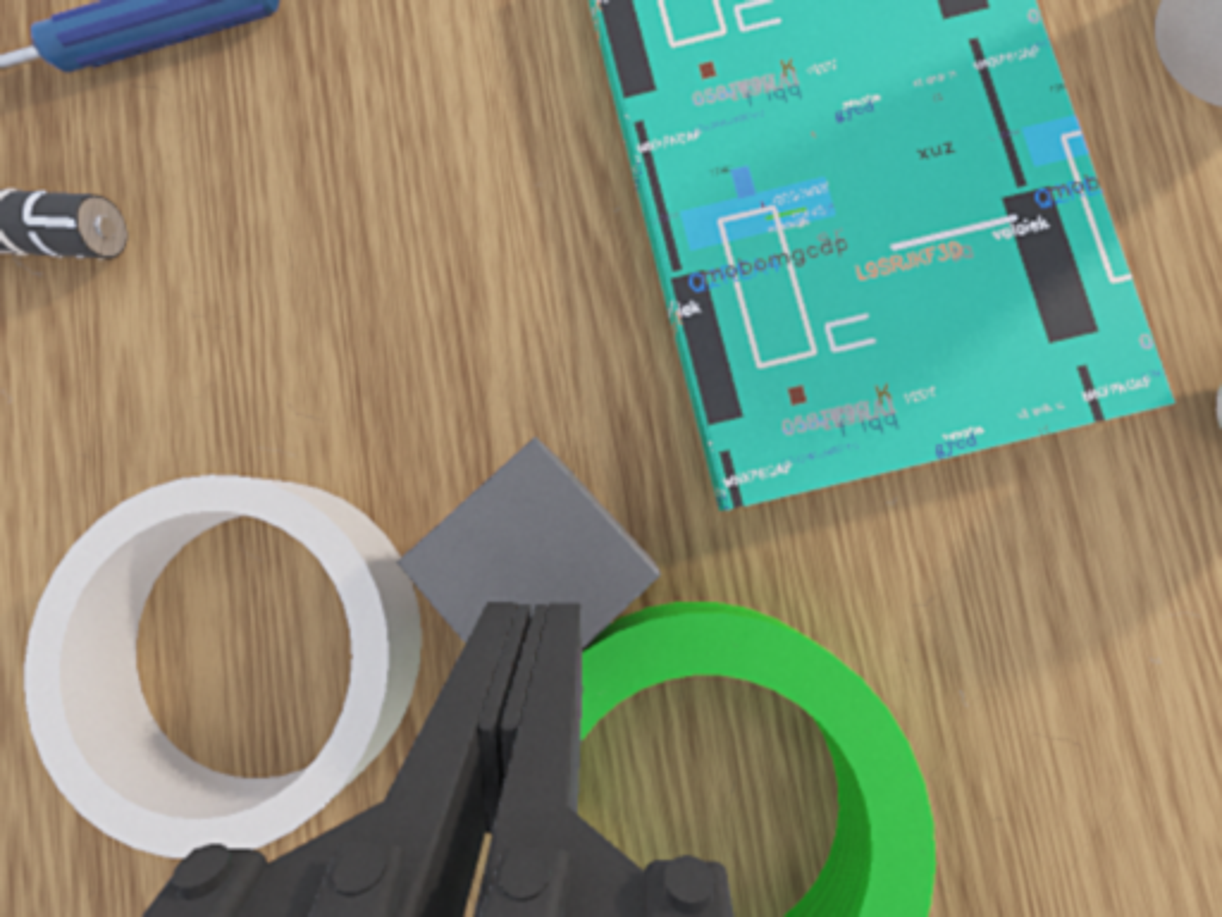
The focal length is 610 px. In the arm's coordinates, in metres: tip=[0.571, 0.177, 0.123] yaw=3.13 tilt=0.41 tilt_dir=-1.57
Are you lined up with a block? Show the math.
Block: pixel (531, 548)
Where the gripper would land: (553, 625)
Offset right in the picture ≈ -0.005 m
Offset up in the picture ≈ 0.016 m
Picture right, in the arm's axes = (cos(yaw), sin(yaw)) = (cos(3.13), sin(3.13)) = (-1.000, 0.012)
Picture up, in the arm's axes = (-sin(yaw), cos(yaw)) = (-0.012, -1.000)
Move = offset right × picture right + offset up × picture up = -0.005 × (-1.000, 0.012) + 0.016 × (-0.012, -1.000) = (0.005, -0.016) m
Target = tip + move = (0.571, 0.177) + (0.005, -0.016) = (0.576, 0.161) m
Distance to move = √(0.005² + (-0.016)²) = 0.017 m
Lined up (within 0.02 m)? 0.017 < 0.02, so yes
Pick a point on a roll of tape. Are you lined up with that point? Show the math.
Roll of tape: pixel (879, 760)
Where the gripper would land: (553, 625)
Offset right in the picture ≈ 0.076 m
Offset up in the picture ≈ -0.033 m
Picture right, in the arm's axes = (cos(yaw), sin(yaw)) = (cos(3.13), sin(3.13)) = (-1.000, 0.012)
Picture up, in the arm's axes = (-sin(yaw), cos(yaw)) = (-0.012, -1.000)
Move = offset right × picture right + offset up × picture up = 0.076 × (-1.000, 0.012) + (-0.033) × (-0.012, -1.000) = (-0.076, 0.034) m
Target = tip + move = (0.571, 0.177) + (-0.076, 0.034) = (0.495, 0.211) m
Distance to move = √((-0.076)² + 0.034²) = 0.083 m
Lined up (within 0.02 m)? 0.083 ≥ 0.02, so no
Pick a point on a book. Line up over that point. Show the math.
Book: pixel (872, 232)
Where the gripper would land: (553, 625)
Offset right in the picture ≈ 0.083 m
Offset up in the picture ≈ 0.103 m
Picture right, in the arm's axes = (cos(yaw), sin(yaw)) = (cos(3.13), sin(3.13)) = (-1.000, 0.012)
Picture up, in the arm's axes = (-sin(yaw), cos(yaw)) = (-0.012, -1.000)
Move = offset right × picture right + offset up × picture up = 0.083 × (-1.000, 0.012) + 0.103 × (-0.012, -1.000) = (-0.084, -0.102) m
Target = tip + move = (0.571, 0.177) + (-0.084, -0.102) = (0.487, 0.075) m
Distance to move = √((-0.084)² + (-0.102)²) = 0.132 m
Lined up to begin with (within 0.02 m)? 0.132 ≥ 0.02, so no
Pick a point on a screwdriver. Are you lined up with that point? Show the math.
Screwdriver: pixel (130, 29)
Where the gripper would land: (553, 625)
Offset right in the picture ≈ -0.139 m
Offset up in the picture ≈ 0.171 m
Picture right, in the arm's axes = (cos(yaw), sin(yaw)) = (cos(3.13), sin(3.13)) = (-1.000, 0.012)
Picture up, in the arm's axes = (-sin(yaw), cos(yaw)) = (-0.012, -1.000)
Move = offset right × picture right + offset up × picture up = -0.139 × (-1.000, 0.012) + 0.171 × (-0.012, -1.000) = (0.137, -0.173) m
Target = tip + move = (0.571, 0.177) + (0.137, -0.173) = (0.708, 0.004) m
Distance to move = √(0.137² + (-0.173)²) = 0.221 m
Lined up (within 0.02 m)? 0.221 ≥ 0.02, so no
